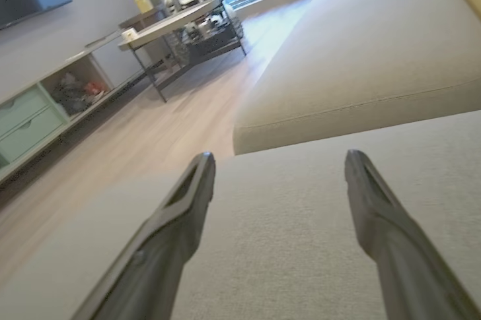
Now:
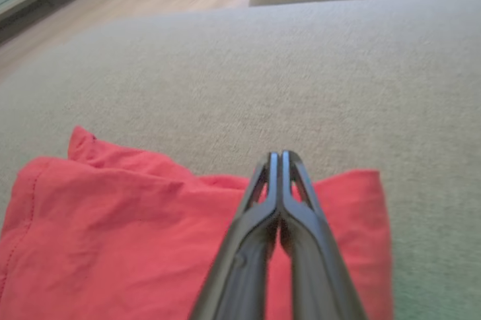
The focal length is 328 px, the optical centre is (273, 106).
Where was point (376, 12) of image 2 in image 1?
[317, 166]
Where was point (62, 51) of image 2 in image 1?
[80, 226]
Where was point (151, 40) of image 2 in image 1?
[150, 211]
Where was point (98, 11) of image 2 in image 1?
[109, 147]
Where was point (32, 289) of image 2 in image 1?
out of view
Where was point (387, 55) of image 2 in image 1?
[320, 216]
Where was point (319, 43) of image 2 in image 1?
[273, 207]
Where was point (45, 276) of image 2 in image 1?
out of view
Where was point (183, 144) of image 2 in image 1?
out of view
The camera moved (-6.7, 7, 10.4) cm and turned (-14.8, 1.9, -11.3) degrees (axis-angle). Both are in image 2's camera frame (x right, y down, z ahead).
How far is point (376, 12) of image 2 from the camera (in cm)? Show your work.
Same point in image 1: (317, 166)
Lens distortion: small
Without the rotation = (317, 166) rotated by (14.8, -1.9, 11.3) degrees = (301, 87)
Parallax in x = 301 - 376 = -75 px
Pixels from centre = 301 - 273 = 28 px
Depth = (focal length × move right - pixels from centre × move ahead) / parallax = (328 × (-6.7) - 28 × 10.4) / (-75) = (-2197.6 - 291.2) / (-75) = -2488.8 / (-75) = 33.2 cm
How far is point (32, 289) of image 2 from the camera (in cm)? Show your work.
Same point in image 1: out of view, so can't triangulate
Depth by eye ≈ 14.8 cm
